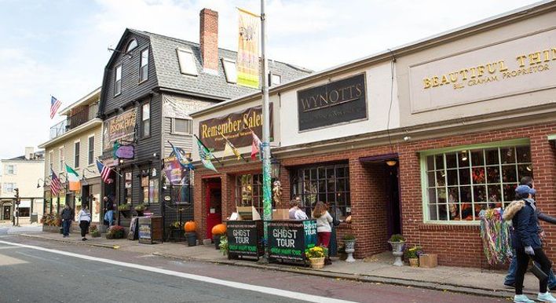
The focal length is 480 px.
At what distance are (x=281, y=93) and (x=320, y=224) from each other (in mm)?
4857

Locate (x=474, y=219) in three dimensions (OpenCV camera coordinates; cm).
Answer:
(427, 148, 1044)

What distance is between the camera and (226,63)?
83.5 ft

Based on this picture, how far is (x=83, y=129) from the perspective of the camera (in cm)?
2942

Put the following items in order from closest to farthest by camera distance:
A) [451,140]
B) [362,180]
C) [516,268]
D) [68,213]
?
[516,268]
[451,140]
[362,180]
[68,213]

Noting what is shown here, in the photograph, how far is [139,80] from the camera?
2355 cm

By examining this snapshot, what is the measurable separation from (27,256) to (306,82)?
1044cm

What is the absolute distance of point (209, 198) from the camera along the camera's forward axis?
18359 mm

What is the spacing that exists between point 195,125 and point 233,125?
2679mm

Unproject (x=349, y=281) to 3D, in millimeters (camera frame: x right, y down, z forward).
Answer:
(1461, 2643, 9773)

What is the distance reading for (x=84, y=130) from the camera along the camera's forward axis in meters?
29.8

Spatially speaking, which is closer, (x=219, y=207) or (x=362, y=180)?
(x=362, y=180)

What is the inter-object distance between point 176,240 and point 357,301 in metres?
13.3

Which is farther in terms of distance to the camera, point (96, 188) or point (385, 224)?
point (96, 188)

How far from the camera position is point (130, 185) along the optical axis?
23703 millimetres

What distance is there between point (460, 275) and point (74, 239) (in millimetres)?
19689

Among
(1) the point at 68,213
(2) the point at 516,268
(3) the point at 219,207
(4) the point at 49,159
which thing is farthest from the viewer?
(4) the point at 49,159

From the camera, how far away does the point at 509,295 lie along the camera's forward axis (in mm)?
7727

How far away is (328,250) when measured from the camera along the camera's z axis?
12133mm

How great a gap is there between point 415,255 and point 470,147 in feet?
8.82

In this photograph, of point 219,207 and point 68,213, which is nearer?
point 219,207

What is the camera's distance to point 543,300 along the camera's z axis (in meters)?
7.17

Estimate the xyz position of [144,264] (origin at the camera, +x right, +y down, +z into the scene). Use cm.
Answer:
(-364, 308, 1312)
